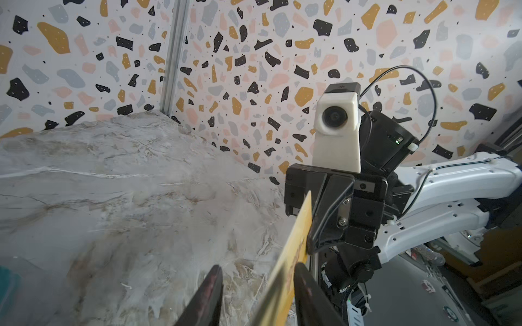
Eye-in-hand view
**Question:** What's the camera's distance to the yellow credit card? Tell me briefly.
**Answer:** 3.4 in, roughly.

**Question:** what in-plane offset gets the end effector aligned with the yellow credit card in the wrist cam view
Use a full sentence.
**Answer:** Move 0.4 in to the right and 0.1 in down to align with the yellow credit card.

